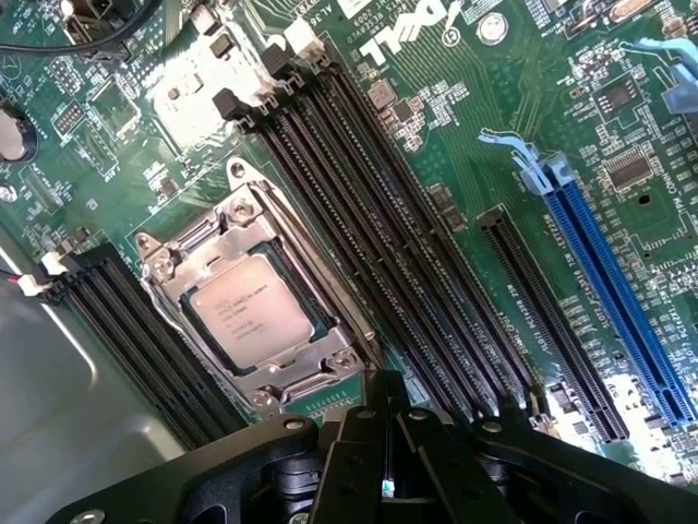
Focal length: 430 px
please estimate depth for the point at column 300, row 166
About 14.8 cm from the camera.
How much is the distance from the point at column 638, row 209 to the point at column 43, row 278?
Looks like 22.1 cm.
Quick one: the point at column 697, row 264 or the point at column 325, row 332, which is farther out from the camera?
That's the point at column 325, row 332.
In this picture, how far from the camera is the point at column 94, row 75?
It's about 15.9 cm away.
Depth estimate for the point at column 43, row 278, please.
That's 17.7 cm.
